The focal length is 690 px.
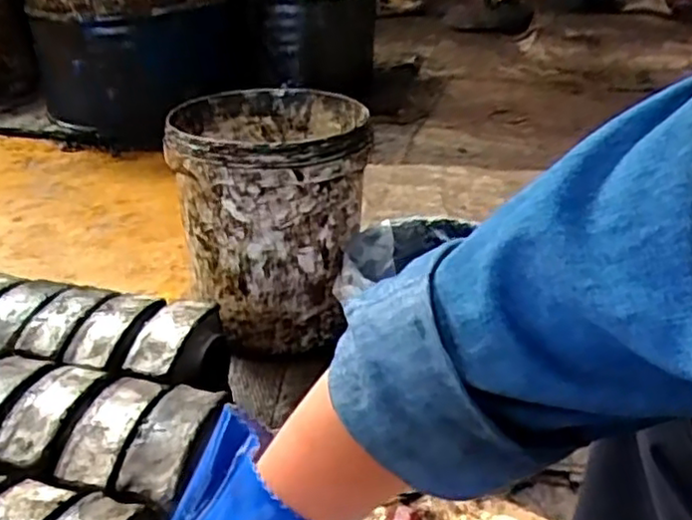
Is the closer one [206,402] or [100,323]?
[206,402]

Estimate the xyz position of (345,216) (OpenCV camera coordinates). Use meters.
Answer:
(-0.002, -0.061, 0.975)

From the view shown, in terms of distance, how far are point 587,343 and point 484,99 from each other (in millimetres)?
1652

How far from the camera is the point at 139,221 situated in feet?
4.53

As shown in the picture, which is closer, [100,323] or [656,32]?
[100,323]

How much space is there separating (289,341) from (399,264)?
208 mm

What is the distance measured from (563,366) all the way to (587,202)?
0.07 m

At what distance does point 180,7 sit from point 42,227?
0.57m

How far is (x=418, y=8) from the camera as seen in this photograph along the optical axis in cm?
226.0

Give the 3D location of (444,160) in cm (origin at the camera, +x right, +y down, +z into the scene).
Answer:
(22.4, -22.5, 159.7)

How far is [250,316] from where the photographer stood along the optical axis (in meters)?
0.99

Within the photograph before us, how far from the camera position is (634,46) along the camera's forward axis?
205.2cm

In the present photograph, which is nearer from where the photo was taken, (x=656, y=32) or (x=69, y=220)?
(x=69, y=220)

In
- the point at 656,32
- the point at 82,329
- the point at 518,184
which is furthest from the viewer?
the point at 656,32

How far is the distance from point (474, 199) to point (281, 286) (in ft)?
2.12

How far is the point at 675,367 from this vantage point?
0.796ft

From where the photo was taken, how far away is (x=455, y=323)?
295mm

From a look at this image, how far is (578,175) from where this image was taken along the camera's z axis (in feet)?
0.90

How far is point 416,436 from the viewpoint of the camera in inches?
12.26

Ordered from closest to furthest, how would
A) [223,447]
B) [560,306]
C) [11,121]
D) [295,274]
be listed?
[560,306] → [223,447] → [295,274] → [11,121]

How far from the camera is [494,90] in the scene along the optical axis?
1.88m

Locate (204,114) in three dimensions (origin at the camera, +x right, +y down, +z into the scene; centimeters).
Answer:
(-21.7, -22.3, 105.4)

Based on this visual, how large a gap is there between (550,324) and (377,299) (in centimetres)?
8.2
